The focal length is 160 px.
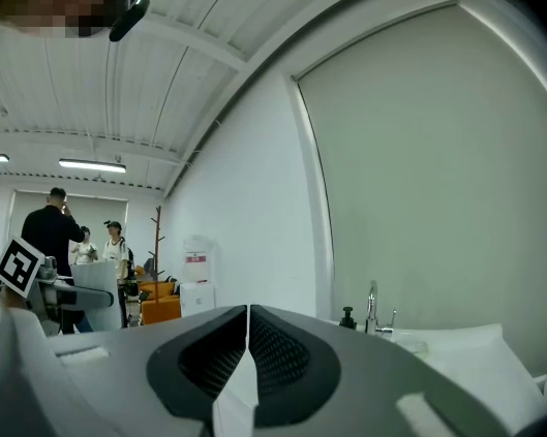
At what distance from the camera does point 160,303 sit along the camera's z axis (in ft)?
4.405

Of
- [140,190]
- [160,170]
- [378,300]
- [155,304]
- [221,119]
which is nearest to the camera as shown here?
[378,300]

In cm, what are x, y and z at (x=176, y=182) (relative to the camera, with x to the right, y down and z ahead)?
(-214.8, -85.3, 307.0)

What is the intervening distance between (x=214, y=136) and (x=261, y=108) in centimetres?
89.3

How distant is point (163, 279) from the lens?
306.5cm

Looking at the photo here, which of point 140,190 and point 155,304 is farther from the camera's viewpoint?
point 140,190

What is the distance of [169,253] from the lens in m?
3.134

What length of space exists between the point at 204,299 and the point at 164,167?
8.905 ft

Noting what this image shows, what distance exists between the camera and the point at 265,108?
3.676ft

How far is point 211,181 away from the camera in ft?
5.401

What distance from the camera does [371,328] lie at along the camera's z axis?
44.1 centimetres

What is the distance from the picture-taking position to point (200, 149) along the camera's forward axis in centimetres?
210.2

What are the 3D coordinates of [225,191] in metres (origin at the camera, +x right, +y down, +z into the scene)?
(-0.431, -0.252, 1.383)

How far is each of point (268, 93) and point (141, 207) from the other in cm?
389.8

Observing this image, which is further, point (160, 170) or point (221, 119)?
point (160, 170)

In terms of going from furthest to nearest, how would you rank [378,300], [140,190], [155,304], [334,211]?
[140,190], [155,304], [334,211], [378,300]

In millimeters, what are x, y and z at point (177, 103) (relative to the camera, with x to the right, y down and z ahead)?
(-1058, -1370, 1397)

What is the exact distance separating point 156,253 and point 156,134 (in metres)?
1.708

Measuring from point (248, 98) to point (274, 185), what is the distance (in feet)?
3.434

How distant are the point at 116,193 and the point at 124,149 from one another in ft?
6.468

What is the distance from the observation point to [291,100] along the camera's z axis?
0.951 metres

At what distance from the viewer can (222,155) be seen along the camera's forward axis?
1522 millimetres

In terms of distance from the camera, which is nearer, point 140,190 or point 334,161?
point 334,161
